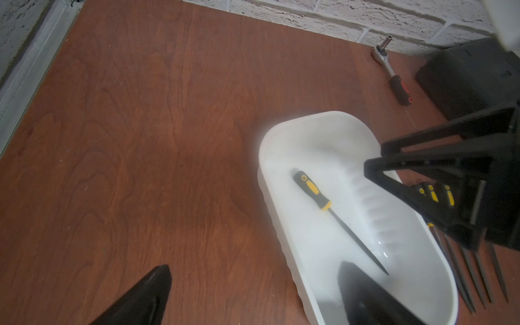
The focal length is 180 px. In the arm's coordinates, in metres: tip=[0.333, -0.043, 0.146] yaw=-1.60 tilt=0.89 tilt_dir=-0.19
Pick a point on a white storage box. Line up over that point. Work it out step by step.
White storage box: pixel (324, 145)
Spot straight below the gripper: (236, 256)
Gap right in the image ≈ 0.137 m
Gap up in the image ≈ 0.153 m
Image right, in the arm's axes = (cos(yaw), sin(yaw)) = (cos(-1.60), sin(-1.60)) = (-0.029, -1.000)
Image up, in the arm's axes = (-sin(yaw), cos(yaw)) = (1.000, -0.029)
Move = gap right × image right + gap up × image up = 0.137 × (-0.029, -1.000) + 0.153 × (1.000, -0.029) = (0.149, -0.141) m
New position = tip + move = (0.333, -0.043) + (0.149, -0.141) = (0.482, -0.184) m
Length of the move = √(0.149² + (-0.141)²) = 0.205 m
Lined up before the move (within 0.02 m)? 0.205 ≥ 0.02, so no
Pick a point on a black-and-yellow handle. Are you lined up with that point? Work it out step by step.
Black-and-yellow handle: pixel (302, 179)
Spot straight below the gripper: (236, 256)
Gap right in the image ≈ 0.093 m
Gap up in the image ≈ 0.095 m
Image right, in the arm's axes = (cos(yaw), sin(yaw)) = (cos(-1.60), sin(-1.60)) = (-0.029, -1.000)
Image up, in the arm's axes = (-sin(yaw), cos(yaw)) = (1.000, -0.029)
Move = gap right × image right + gap up × image up = 0.093 × (-0.029, -1.000) + 0.095 × (1.000, -0.029) = (0.092, -0.096) m
New position = tip + move = (0.333, -0.043) + (0.092, -0.096) = (0.425, -0.139) m
Length of the move = √(0.092² + (-0.096)²) = 0.133 m
Lined up (within 0.02 m)? 0.133 ≥ 0.02, so no
